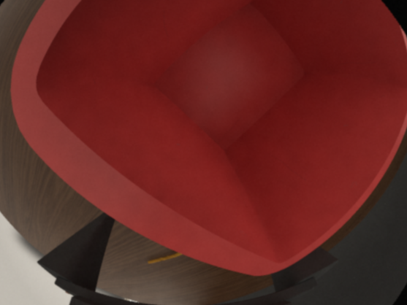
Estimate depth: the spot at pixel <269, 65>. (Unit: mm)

approx. 83 mm

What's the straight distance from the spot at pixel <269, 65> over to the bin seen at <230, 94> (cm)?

approx. 3 cm

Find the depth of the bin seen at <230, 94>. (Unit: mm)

approx. 89 mm

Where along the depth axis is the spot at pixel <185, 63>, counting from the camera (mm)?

approx. 79 mm

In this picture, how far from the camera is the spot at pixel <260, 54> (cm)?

approx. 8 cm

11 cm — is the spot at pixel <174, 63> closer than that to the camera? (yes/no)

yes

